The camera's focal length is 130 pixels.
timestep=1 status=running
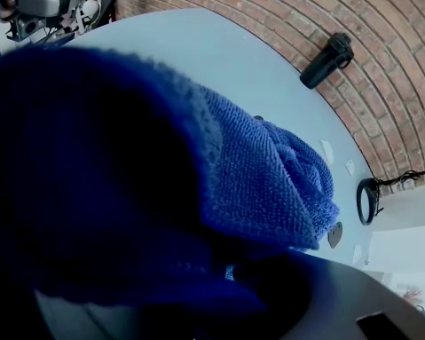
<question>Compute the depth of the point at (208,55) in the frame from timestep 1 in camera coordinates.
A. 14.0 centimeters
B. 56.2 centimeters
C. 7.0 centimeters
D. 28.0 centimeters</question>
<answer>D. 28.0 centimeters</answer>
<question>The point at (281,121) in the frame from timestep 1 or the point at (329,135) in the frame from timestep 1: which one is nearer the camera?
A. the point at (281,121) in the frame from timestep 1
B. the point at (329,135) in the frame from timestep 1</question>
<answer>A. the point at (281,121) in the frame from timestep 1</answer>
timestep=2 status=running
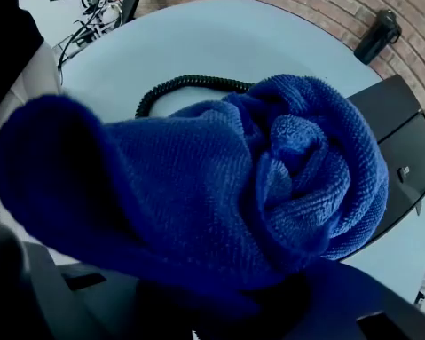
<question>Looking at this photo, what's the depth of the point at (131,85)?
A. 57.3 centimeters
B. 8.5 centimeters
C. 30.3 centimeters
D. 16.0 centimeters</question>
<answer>D. 16.0 centimeters</answer>
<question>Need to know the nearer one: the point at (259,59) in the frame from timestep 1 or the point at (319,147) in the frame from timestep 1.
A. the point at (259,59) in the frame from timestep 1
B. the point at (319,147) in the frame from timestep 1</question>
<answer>B. the point at (319,147) in the frame from timestep 1</answer>
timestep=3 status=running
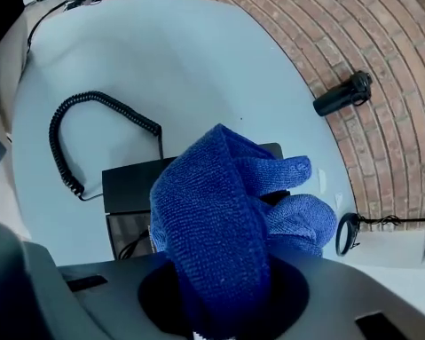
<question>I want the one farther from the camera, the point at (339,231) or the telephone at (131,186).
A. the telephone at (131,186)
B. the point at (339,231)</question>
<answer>B. the point at (339,231)</answer>
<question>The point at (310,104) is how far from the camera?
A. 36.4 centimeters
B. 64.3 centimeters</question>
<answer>A. 36.4 centimeters</answer>
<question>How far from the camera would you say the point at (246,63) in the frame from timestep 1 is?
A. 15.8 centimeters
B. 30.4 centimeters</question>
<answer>B. 30.4 centimeters</answer>
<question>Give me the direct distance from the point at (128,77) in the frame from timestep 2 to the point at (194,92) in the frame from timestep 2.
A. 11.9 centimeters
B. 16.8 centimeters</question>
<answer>A. 11.9 centimeters</answer>
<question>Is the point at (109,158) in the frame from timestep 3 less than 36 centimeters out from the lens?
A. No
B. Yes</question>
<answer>B. Yes</answer>
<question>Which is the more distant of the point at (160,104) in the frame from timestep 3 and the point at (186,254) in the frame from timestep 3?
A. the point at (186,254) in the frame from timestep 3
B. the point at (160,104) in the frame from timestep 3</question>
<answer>B. the point at (160,104) in the frame from timestep 3</answer>
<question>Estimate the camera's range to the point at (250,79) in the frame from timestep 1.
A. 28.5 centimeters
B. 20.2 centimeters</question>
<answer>A. 28.5 centimeters</answer>
